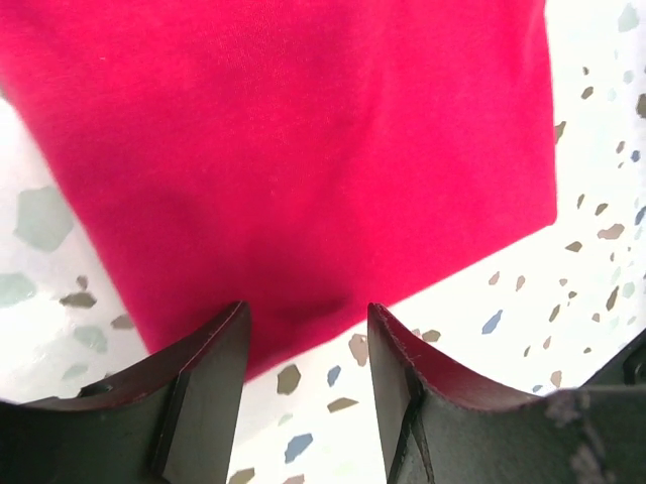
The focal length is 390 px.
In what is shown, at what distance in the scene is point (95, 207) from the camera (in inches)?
4.96

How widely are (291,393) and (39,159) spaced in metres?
0.14

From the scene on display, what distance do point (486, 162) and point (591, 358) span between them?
0.726 feet

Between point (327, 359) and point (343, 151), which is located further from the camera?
point (327, 359)

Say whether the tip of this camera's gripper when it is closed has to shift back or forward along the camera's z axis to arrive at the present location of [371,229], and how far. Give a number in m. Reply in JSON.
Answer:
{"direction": "forward", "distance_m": 0.025}

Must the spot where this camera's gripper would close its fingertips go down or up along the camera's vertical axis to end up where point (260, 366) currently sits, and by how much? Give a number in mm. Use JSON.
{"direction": "down", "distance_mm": 28}

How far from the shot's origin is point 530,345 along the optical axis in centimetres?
26.6

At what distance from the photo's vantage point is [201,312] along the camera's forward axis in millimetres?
151

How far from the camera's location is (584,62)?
8.35 inches

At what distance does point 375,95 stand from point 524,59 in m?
0.08

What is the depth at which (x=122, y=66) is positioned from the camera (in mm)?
116

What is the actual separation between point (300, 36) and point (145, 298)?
0.11 m

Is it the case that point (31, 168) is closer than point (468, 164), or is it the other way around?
point (31, 168)

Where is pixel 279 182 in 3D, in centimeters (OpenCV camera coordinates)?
(-1.9, -2.3, 14.6)

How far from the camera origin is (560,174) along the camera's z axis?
9.06 inches

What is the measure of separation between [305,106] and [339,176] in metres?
0.03

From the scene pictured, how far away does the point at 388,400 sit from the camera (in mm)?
103

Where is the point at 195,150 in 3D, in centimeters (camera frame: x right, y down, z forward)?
(-4.5, -3.2, 13.1)

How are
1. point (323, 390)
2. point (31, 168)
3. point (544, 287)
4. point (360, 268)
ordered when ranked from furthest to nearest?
1. point (544, 287)
2. point (323, 390)
3. point (360, 268)
4. point (31, 168)

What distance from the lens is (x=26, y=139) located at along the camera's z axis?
0.12 meters

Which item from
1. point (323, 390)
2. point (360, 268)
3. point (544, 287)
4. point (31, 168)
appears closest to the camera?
point (31, 168)

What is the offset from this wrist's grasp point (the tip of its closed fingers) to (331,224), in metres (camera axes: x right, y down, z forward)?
(0.009, -0.033, 0.014)

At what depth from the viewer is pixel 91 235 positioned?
12.9 centimetres

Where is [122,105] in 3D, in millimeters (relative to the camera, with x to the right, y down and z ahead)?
(-63, -43, 119)

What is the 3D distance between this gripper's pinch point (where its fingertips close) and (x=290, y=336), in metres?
0.03

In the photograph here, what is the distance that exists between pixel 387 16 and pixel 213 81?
2.73 inches

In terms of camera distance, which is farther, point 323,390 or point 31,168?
point 323,390
